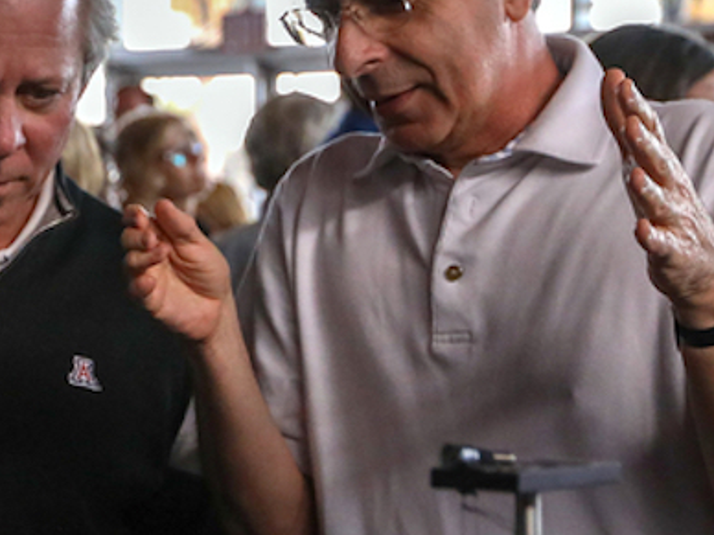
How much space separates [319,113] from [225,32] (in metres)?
6.90

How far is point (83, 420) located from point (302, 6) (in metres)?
0.44

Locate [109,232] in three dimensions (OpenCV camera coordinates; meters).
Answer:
(-0.25, -0.04, 1.72)

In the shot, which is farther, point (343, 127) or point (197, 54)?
point (197, 54)

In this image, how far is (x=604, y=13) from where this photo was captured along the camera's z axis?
380 inches

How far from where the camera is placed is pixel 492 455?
972mm

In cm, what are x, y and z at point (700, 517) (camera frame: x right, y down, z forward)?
(28, 20, 142)

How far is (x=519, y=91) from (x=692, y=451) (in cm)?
34

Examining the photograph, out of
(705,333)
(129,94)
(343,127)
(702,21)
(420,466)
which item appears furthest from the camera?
(702,21)

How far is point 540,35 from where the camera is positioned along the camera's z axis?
1568 mm

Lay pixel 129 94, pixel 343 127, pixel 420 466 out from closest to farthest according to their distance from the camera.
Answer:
pixel 420 466 < pixel 343 127 < pixel 129 94

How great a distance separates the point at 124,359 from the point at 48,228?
0.48ft

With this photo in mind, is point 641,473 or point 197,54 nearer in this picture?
point 641,473

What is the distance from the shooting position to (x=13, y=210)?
1.57 m

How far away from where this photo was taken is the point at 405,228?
5.02 ft

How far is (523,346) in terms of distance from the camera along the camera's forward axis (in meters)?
1.44

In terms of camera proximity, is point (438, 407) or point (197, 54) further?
point (197, 54)

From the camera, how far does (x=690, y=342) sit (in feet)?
4.07

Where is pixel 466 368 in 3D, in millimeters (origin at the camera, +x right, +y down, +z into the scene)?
(91, 85, 1461)

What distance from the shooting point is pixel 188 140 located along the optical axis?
3.75 metres

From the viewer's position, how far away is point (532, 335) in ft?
4.71

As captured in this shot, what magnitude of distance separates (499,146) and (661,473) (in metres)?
0.32

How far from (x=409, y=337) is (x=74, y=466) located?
352 millimetres
